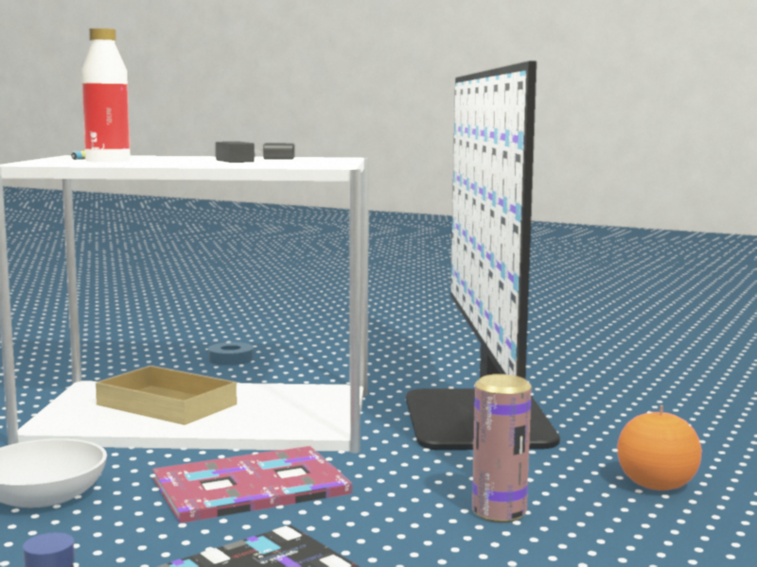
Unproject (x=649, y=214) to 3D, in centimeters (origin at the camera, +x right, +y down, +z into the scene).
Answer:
(89.6, -23.0, 320.4)

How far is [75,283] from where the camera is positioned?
1315 mm

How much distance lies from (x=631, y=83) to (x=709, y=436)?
7.228 ft

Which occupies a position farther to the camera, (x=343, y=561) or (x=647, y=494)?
(x=647, y=494)

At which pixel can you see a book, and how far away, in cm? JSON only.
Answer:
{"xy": [249, 483], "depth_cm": 98.9}

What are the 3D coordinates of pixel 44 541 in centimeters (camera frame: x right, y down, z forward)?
(-20.8, 16.0, 60.2)

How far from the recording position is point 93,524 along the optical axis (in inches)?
36.03

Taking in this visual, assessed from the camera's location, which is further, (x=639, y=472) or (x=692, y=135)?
(x=692, y=135)

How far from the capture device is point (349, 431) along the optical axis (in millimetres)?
1110

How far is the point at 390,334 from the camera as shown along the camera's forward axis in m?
1.69

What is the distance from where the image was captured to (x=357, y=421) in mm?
1104

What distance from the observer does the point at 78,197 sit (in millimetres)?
4120

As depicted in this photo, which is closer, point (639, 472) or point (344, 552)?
point (344, 552)

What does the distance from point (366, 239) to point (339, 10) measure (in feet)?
8.38

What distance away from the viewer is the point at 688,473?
3.214 ft

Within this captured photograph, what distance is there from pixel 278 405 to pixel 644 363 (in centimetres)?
60.7

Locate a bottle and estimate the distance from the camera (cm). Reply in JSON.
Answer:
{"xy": [105, 100], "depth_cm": 112.9}

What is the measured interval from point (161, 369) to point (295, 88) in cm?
264.8

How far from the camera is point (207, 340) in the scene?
64.39 inches
